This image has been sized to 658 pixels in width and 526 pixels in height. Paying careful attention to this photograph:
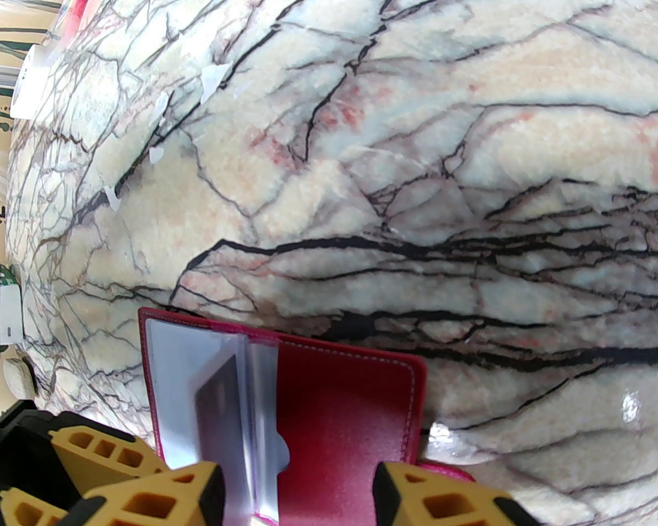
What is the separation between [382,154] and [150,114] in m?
0.15

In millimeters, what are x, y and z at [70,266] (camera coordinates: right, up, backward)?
(-221, -2, -263)

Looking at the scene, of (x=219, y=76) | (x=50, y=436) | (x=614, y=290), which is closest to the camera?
(x=614, y=290)

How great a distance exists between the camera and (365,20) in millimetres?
122

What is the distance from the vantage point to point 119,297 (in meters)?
0.21

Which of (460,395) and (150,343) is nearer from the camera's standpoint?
(460,395)

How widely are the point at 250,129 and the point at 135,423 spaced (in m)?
0.21

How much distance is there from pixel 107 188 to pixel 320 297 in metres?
0.18

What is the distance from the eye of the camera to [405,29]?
0.11 m

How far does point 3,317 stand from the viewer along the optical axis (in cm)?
36.2

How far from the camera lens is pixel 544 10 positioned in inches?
3.41

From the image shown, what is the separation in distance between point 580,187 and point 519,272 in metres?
0.03

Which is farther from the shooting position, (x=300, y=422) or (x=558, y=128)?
(x=300, y=422)

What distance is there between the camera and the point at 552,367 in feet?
0.31

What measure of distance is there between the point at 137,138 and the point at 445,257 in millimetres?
194

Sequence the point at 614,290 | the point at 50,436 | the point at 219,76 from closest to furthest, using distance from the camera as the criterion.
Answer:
the point at 614,290 → the point at 50,436 → the point at 219,76

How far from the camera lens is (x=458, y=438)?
0.11 metres

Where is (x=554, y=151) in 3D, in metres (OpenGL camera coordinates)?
(0.069, 0.033, -0.093)

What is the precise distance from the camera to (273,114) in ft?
0.48

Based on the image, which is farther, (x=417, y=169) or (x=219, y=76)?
(x=219, y=76)

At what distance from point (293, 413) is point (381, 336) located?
46 mm

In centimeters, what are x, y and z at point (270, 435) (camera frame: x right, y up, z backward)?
(-2.3, -7.1, -14.1)

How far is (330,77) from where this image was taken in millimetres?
131
